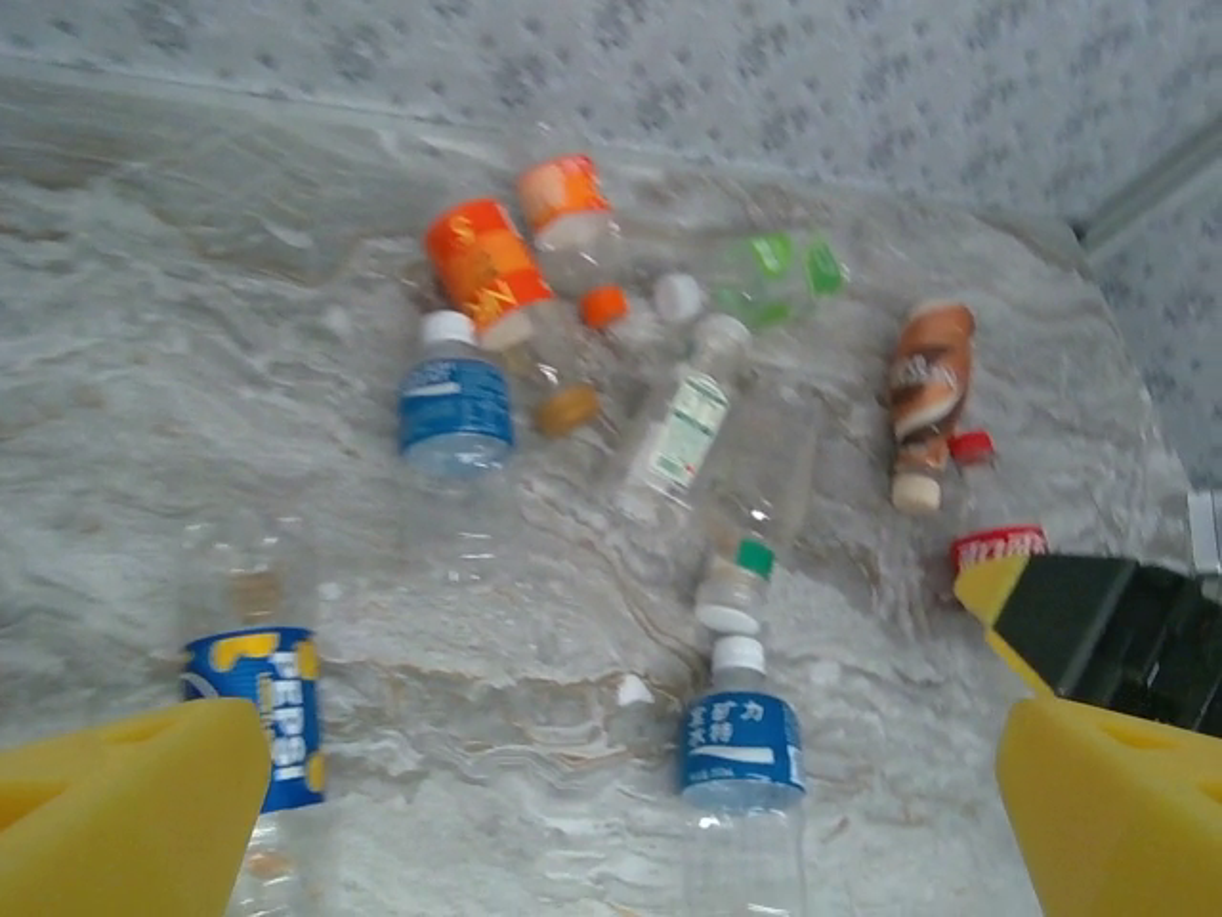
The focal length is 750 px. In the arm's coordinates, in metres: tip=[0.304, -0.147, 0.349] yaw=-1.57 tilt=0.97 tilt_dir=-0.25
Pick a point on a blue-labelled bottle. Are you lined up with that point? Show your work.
Blue-labelled bottle: pixel (739, 740)
Spot straight below the gripper: (402, 822)
Error right in the picture ≈ 0.159 m
Error up in the picture ≈ 0.039 m
Picture right, in the arm's axes = (cos(yaw), sin(yaw)) = (cos(-1.57), sin(-1.57)) = (0.001, -1.000)
Picture up, in the arm's axes = (-sin(yaw), cos(yaw)) = (1.000, 0.001)
Move = error right · picture right + error up · picture up = 0.159 · (0.001, -1.000) + 0.039 · (1.000, 0.001) = (0.039, -0.159) m
New position = tip + move = (0.304, -0.147) + (0.039, -0.159) = (0.343, -0.306) m
Length of the move = √(0.039² + (-0.159)²) = 0.164 m
Lined up (within 0.02 m)? 0.164 ≥ 0.02, so no
